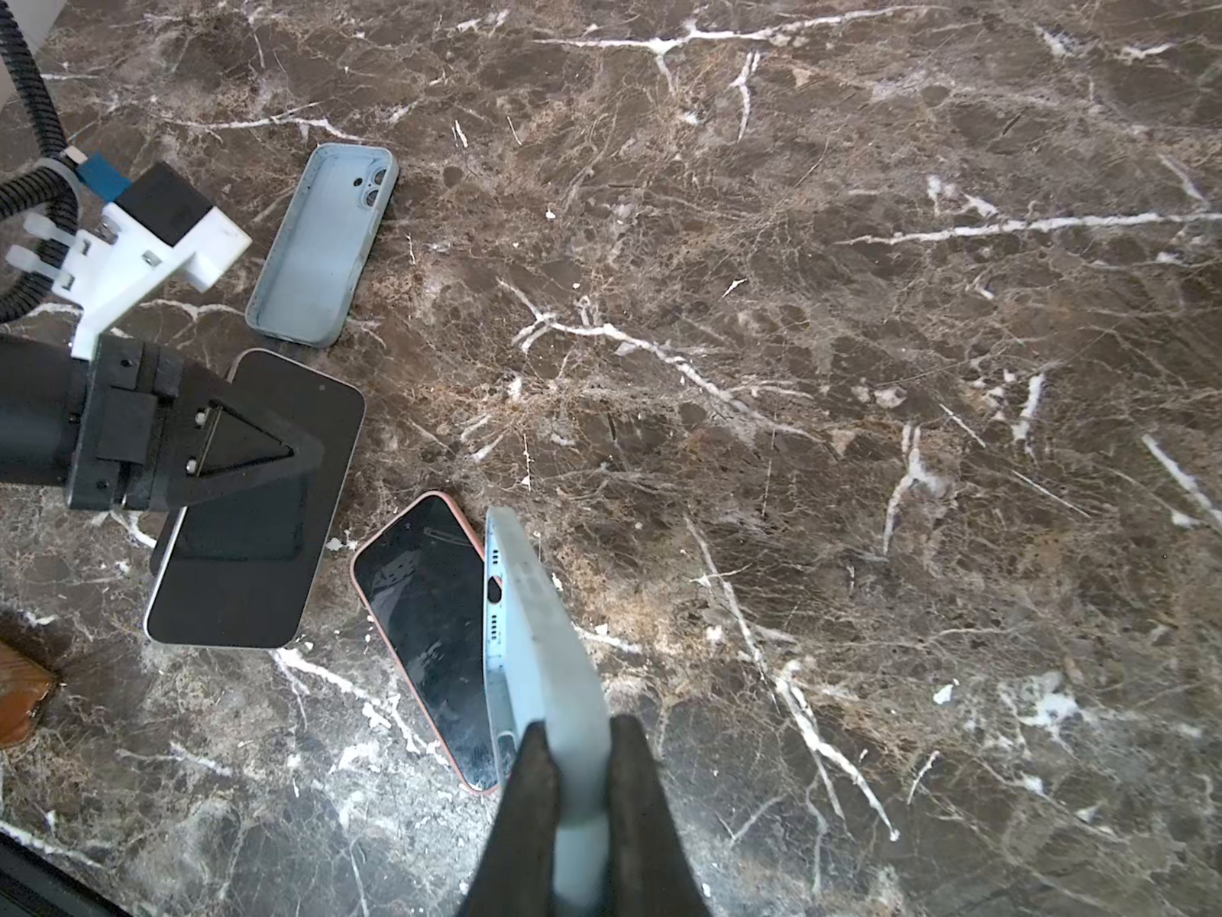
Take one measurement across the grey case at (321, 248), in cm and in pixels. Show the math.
True span: about 15.4 cm
Edges: (285, 339), (362, 146)
Span in the image = sqrt((362 - 285)^2 + (339 - 146)^2) = 208 px
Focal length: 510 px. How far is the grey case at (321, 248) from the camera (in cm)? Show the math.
Distance from the camera = focal length * true span / span in the image = 510 * 15.4 / 208 = 37.8 cm
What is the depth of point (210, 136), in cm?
43.3
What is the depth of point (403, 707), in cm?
29.7
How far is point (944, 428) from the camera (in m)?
0.29
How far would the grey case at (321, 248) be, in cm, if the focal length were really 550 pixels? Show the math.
Distance from the camera = focal length * true span / span in the image = 550 * 15.4 / 208 = 40.7 cm
